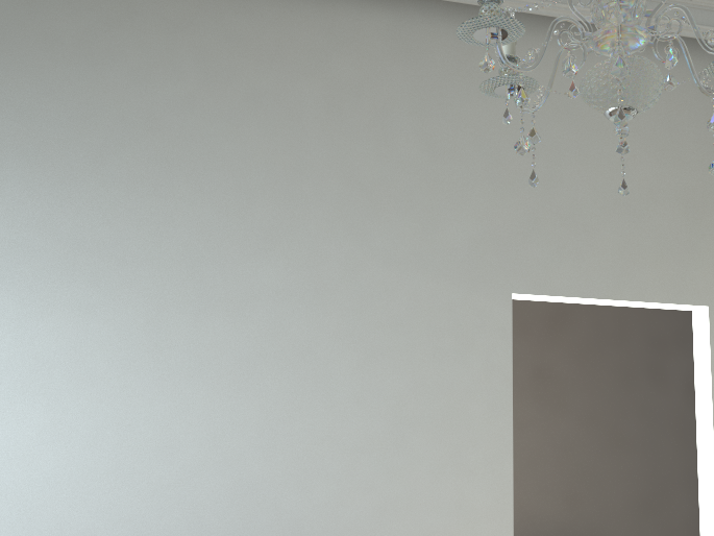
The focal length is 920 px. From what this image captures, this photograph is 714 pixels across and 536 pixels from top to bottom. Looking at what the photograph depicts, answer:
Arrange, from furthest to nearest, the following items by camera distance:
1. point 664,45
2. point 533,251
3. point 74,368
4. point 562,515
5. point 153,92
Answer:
point 562,515 > point 664,45 > point 533,251 > point 153,92 > point 74,368

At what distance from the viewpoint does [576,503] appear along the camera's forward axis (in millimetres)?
5297

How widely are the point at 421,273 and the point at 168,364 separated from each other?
1029 mm

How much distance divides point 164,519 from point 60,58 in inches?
67.3

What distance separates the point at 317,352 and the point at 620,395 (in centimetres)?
271

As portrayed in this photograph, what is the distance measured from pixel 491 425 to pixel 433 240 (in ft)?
2.51

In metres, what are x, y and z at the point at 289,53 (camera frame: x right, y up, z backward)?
(-0.26, 0.84, -3.68)

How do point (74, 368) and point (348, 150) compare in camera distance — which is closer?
point (74, 368)

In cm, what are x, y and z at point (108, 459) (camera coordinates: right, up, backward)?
(-86, -67, -322)

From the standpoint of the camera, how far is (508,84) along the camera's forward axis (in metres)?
1.92

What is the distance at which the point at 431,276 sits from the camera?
3.63 metres

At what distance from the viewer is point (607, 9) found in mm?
1740

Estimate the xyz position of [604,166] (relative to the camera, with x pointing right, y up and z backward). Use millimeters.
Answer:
(1046, 430, -3910)

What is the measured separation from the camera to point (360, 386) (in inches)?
137

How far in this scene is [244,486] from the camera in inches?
130

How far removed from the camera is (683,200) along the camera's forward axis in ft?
13.0

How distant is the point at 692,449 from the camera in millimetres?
5536

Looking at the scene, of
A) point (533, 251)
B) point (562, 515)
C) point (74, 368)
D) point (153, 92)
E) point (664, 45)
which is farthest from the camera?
point (562, 515)

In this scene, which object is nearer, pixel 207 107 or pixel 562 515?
pixel 207 107

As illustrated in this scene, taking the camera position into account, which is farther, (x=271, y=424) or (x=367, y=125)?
(x=367, y=125)

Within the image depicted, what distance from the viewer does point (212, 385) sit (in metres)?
3.35

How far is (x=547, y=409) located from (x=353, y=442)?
7.40 feet

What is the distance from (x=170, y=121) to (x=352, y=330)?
104 cm
